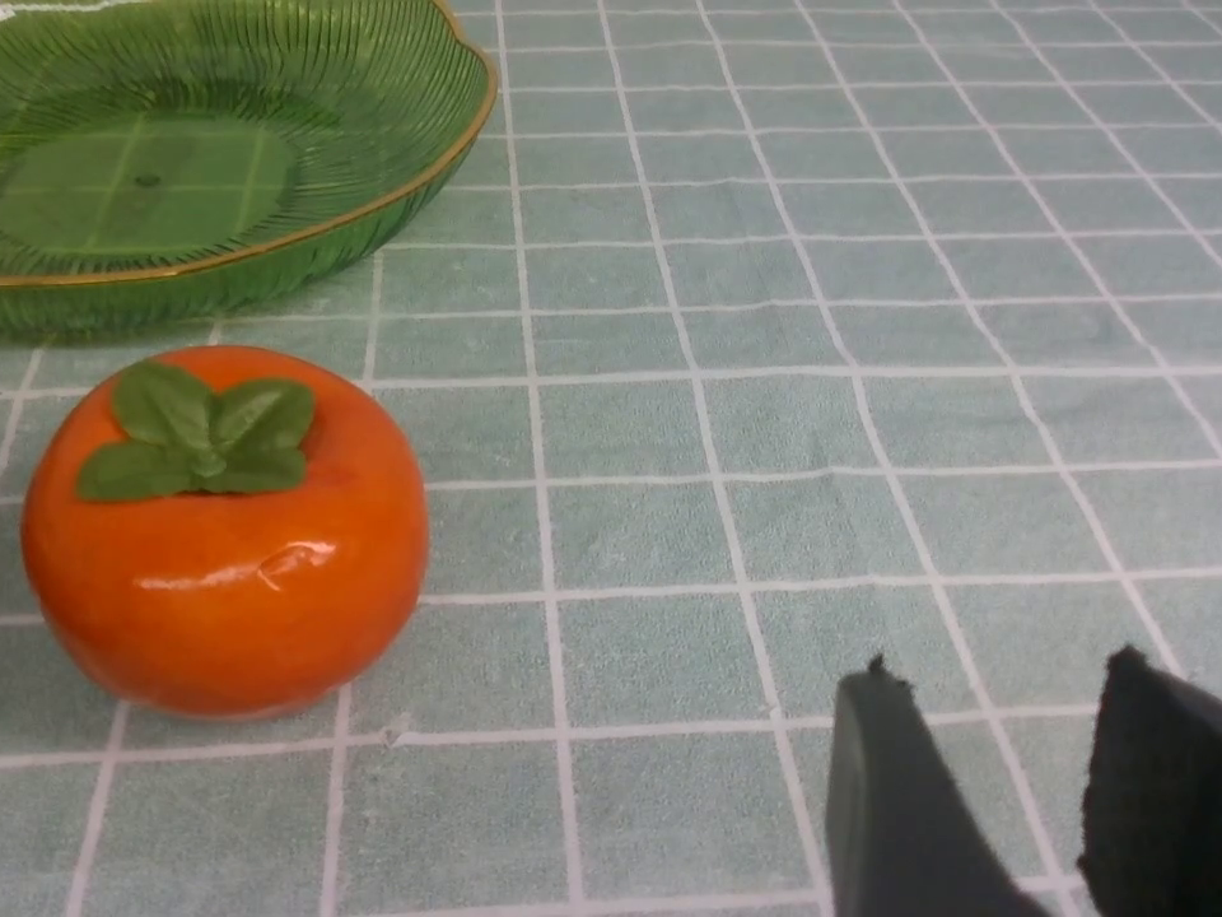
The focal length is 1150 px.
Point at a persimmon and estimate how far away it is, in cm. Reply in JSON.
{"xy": [227, 513], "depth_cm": 22.2}
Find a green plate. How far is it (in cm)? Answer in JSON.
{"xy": [97, 167], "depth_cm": 43.2}
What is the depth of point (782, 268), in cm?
38.9
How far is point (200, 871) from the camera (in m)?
0.233
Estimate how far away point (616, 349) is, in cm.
35.6
